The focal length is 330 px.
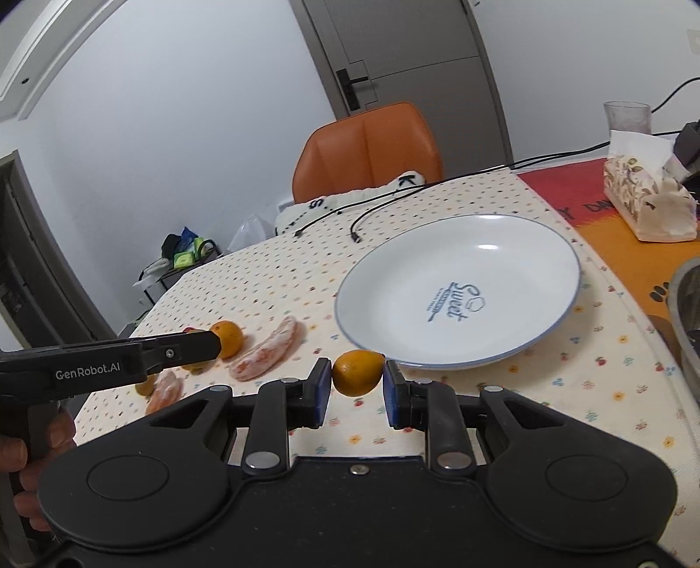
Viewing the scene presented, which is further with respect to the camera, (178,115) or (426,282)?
(178,115)

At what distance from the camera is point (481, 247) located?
310 mm

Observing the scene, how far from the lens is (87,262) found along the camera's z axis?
6.812 feet

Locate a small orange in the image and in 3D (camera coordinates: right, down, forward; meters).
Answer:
[358,372], at (-0.001, 0.034, 0.131)

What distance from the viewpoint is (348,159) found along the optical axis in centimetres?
92.8

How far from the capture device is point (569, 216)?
1.108 ft

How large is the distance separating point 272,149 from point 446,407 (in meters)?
1.84

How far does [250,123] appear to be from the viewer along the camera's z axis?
5.153 feet

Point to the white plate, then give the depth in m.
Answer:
(565, 315), 0.175 m

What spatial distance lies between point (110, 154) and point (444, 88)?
7.105 ft

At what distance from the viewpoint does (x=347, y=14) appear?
1.22 m

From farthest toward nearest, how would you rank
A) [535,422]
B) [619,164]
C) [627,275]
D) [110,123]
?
[110,123] > [619,164] > [627,275] > [535,422]

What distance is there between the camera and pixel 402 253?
335 mm

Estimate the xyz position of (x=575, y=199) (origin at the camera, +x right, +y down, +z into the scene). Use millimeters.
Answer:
(294, -123, 365)

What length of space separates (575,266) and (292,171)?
5.677 feet

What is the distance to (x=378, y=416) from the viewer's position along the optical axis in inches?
8.39

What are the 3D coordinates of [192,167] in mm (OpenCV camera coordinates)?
(-1019, -742, 1700)

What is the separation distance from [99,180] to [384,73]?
2.06 m

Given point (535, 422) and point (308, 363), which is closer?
point (535, 422)
